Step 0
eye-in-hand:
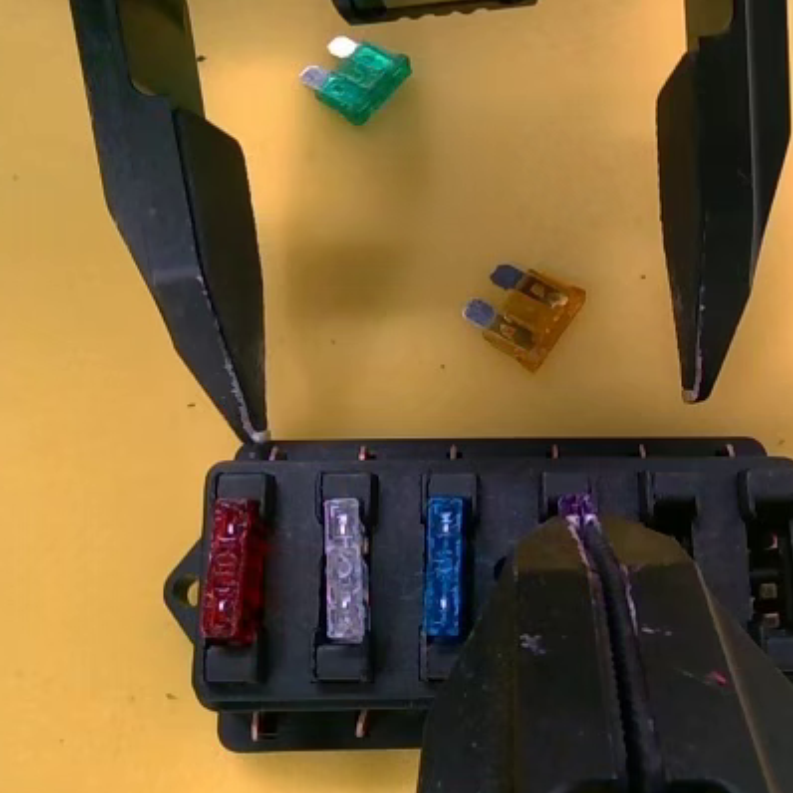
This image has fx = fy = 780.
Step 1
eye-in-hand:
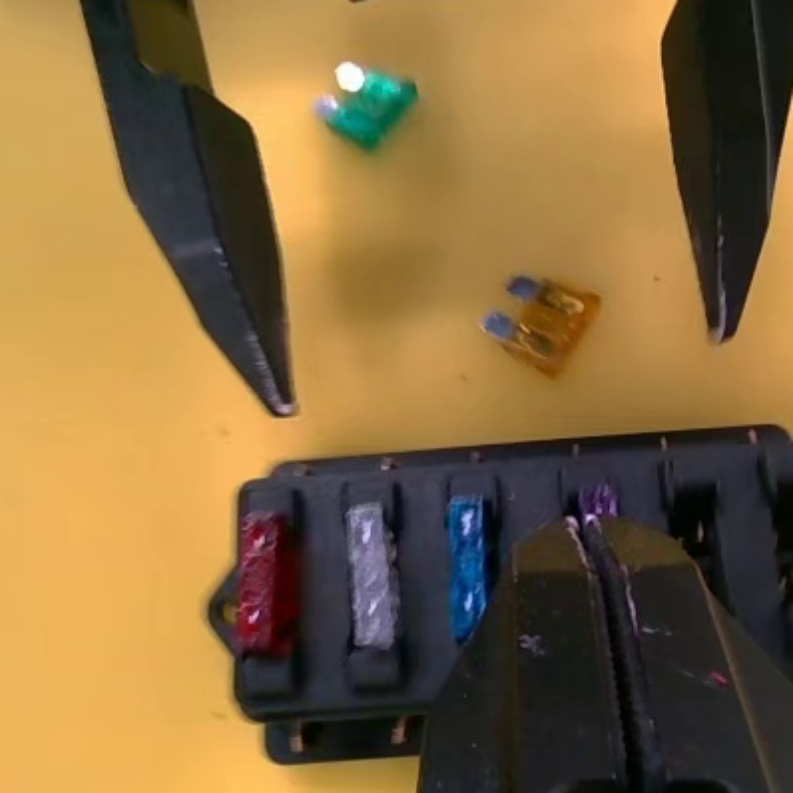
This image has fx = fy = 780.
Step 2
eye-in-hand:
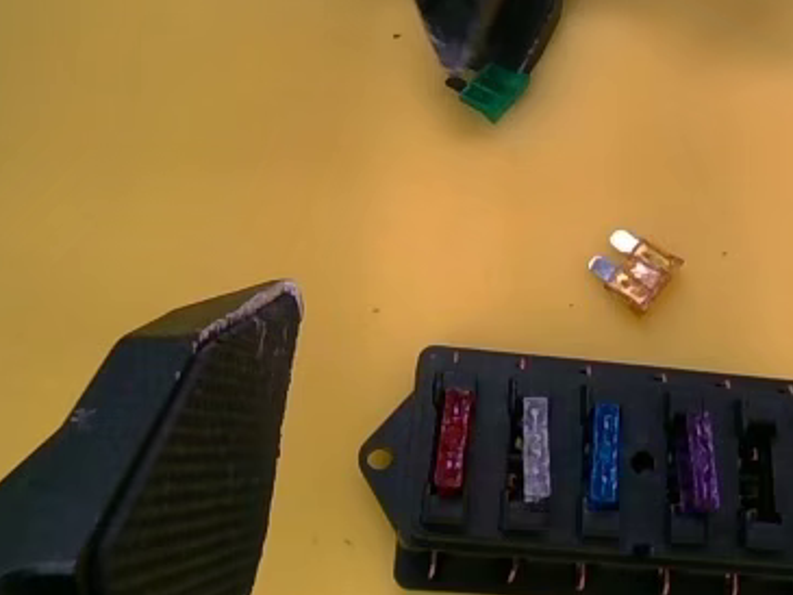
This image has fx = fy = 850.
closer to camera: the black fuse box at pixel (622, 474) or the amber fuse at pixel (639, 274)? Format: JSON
{"value": "black fuse box"}
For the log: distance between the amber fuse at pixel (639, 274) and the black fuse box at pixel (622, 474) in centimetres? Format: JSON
{"value_cm": 5.8}
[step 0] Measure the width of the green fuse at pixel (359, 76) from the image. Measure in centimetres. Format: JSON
{"value_cm": 1.6}
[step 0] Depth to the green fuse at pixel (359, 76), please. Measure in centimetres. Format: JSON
{"value_cm": 15.6}
